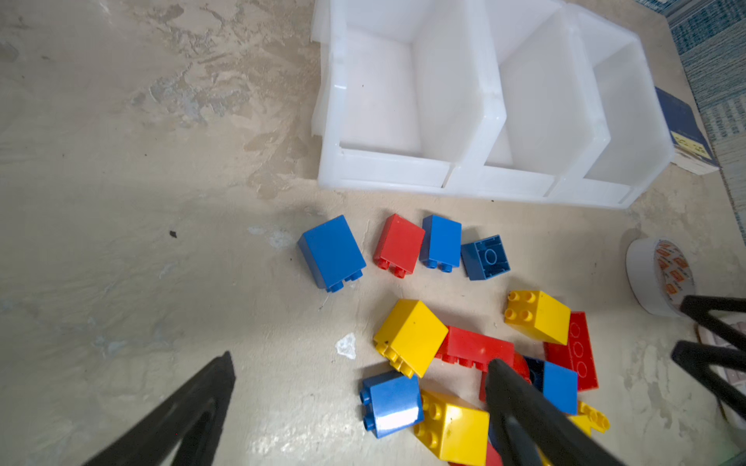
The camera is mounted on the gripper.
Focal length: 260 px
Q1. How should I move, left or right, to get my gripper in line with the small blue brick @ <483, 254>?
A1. Right.

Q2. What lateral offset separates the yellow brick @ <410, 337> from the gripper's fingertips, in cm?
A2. 3.7 centimetres right.

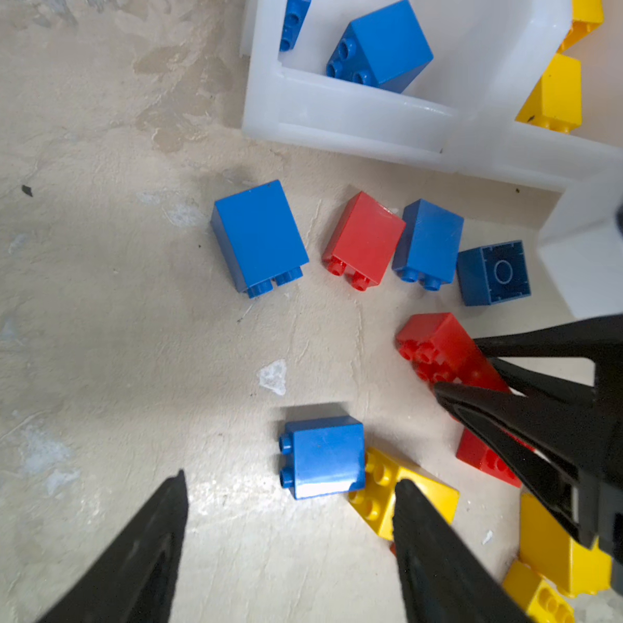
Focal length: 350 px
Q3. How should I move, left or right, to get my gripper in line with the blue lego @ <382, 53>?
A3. Right.

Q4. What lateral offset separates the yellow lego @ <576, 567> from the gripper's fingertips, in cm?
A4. 16.0 centimetres right.

